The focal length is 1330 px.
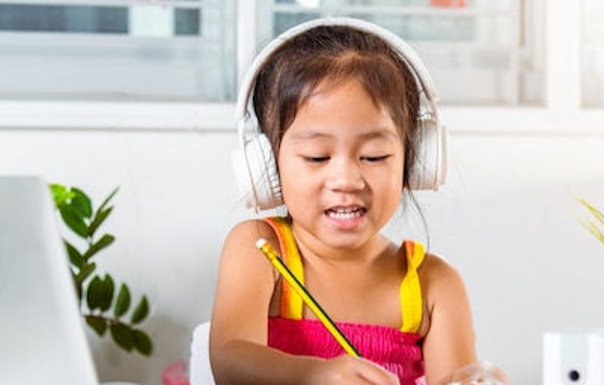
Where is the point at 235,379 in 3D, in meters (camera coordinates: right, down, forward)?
(-0.07, 0.19, 1.38)

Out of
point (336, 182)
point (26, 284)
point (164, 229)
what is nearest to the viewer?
point (26, 284)

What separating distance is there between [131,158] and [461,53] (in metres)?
0.76

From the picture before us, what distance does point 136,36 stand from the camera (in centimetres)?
273

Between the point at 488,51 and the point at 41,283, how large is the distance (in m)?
2.08

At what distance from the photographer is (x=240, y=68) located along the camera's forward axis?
268 cm

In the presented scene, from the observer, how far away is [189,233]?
8.61 feet

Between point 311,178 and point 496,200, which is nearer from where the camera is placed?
point 311,178

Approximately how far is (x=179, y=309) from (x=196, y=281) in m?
0.06

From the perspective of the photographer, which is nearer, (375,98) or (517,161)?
(375,98)

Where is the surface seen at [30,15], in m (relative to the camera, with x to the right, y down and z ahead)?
(-0.54, -0.36, 2.70)

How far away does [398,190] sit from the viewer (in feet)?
5.13

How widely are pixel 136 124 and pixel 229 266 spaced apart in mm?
1098

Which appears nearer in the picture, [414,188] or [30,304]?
[30,304]

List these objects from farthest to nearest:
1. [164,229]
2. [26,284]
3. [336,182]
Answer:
[164,229], [336,182], [26,284]

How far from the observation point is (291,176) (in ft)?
5.11

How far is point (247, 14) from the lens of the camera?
266 centimetres

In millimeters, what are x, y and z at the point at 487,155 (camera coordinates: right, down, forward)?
(383, -76, 2741)

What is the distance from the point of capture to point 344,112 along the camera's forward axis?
1557 mm

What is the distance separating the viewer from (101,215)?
7.91ft

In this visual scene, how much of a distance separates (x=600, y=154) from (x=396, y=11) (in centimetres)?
52

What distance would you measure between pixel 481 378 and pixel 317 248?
422mm

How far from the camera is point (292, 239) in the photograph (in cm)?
166
